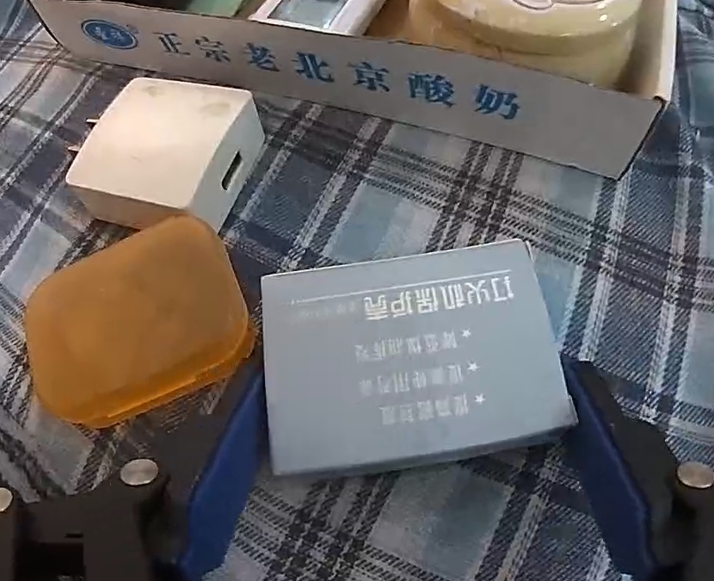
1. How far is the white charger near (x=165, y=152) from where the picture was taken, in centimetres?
13.9 cm.
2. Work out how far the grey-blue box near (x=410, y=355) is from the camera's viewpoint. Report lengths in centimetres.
11.0 cm.
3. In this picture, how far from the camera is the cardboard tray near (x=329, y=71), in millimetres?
148 mm.
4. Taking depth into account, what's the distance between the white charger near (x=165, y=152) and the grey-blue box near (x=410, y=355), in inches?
3.5 in.
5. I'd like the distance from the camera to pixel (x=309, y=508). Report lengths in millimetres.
117 mm.
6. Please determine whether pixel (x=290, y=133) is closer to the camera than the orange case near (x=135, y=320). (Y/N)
N.
